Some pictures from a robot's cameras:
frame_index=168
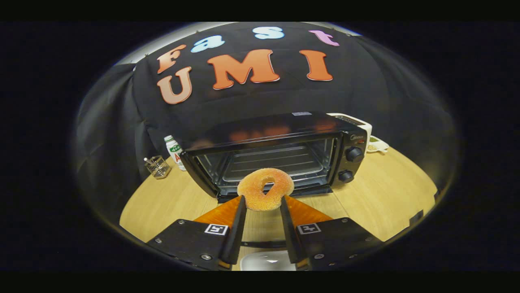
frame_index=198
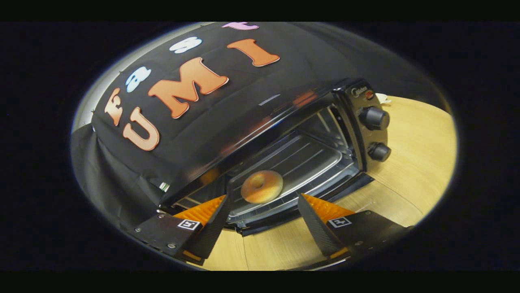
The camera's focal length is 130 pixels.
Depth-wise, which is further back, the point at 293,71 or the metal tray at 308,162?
The point at 293,71
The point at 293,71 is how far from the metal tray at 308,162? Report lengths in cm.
Roughly 63.6 cm
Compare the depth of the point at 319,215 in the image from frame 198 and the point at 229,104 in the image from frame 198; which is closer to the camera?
The point at 319,215 in the image from frame 198
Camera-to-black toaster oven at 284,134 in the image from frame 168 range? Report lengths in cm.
Roughly 22.9 cm
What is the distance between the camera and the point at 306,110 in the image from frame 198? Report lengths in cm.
Roughly 12.1 cm
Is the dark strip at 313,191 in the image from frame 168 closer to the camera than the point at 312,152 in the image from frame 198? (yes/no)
No
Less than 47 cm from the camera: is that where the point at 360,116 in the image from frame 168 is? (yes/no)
No
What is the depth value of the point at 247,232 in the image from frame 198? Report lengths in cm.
Roughly 21.4 cm
